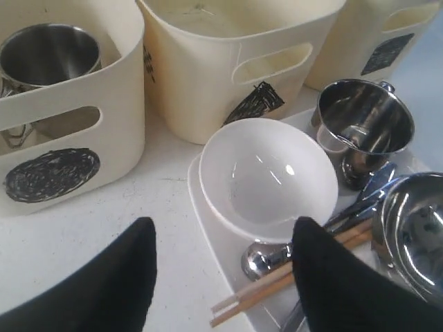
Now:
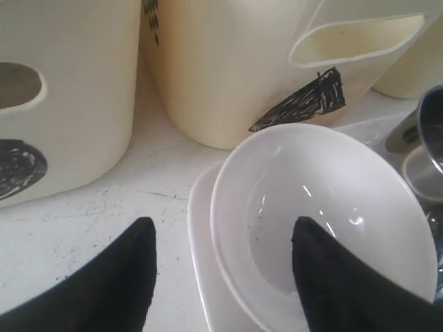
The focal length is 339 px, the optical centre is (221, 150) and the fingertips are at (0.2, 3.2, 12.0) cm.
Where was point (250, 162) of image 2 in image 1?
[219, 146]
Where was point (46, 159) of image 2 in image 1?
[100, 159]
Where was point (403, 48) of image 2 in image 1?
[308, 61]
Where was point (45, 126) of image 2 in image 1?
[100, 138]
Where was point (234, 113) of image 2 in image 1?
[208, 118]
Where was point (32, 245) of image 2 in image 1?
[93, 219]
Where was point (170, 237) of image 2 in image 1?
[180, 204]
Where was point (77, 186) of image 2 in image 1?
[115, 179]
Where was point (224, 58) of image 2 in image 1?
[195, 86]
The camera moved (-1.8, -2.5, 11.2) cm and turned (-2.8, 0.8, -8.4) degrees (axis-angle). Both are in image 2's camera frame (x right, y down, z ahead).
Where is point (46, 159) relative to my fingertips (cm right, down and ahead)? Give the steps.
Match in image 1: (100, 159)
Lens distortion: small
With the camera's turn undone = (100, 159) rotated by (2.8, -0.8, 8.4) degrees = (96, 124)
Shift in x = 96 - 46 = 50 px
Pixels from centre = 96 - 221 = -125 px
Depth = (focal length * move right - pixels from centre * move ahead) / shift = (339 * (-1.8) - (-125) * 11.2) / 50 = (-610.2 - (-1400)) / 50 = 789.8 / 50 = 15.8 cm
Right of the camera ≈ -8.0 cm
Down from the camera ≈ 0.4 cm
Offset = (right, down, depth) - fingertips = (-8.0, 0.4, 15.8) - (0.2, 3.2, 12.0) = (-8.2, -2.8, 3.8) cm
Between the fingers? no
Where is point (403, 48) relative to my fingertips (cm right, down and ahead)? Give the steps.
Match in image 1: (308, 61)
Lens distortion: small
With the camera's turn undone = (308, 61) rotated by (2.8, -0.8, 8.4) degrees = (317, 57)
Shift in x = 317 - 403 = -86 px
Pixels from centre = 317 - 221 = 96 px
Depth = (focal length * move right - pixels from centre * move ahead) / shift = (339 * (-1.8) - 96 * 11.2) / (-86) = (-610.2 - 1075.2) / (-86) = -1685.4 / (-86) = 19.6 cm
Right of the camera = (x - centre x) * depth / focal length = (403 - 221) * 19.6 / 339 = 10.5 cm
Down from the camera = (y - centre y) * depth / focal length = (48 - 150) * 19.6 / 339 = -5.9 cm
Offset = (right, down, depth) - fingertips = (10.5, -5.9, 19.6) - (0.2, 3.2, 12.0) = (10.3, -9.1, 7.6) cm
Between the fingers? no
